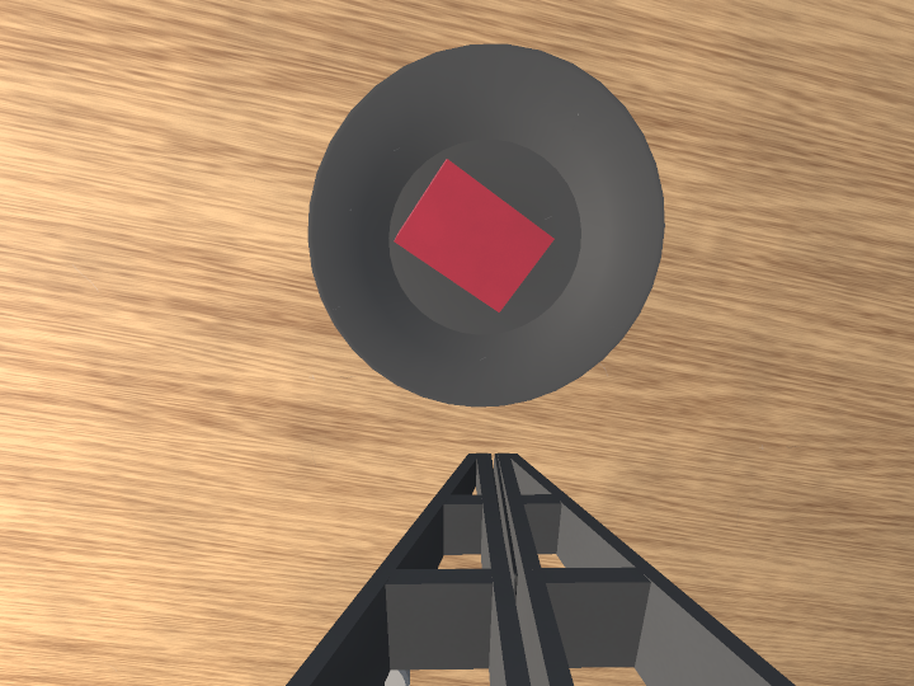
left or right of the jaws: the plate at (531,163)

right

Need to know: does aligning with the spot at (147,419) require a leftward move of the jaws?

yes

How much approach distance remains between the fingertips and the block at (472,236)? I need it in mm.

190mm

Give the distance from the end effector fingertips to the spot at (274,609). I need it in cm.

39cm

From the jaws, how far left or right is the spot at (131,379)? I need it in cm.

left by 22cm

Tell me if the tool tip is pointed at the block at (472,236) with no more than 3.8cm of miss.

yes

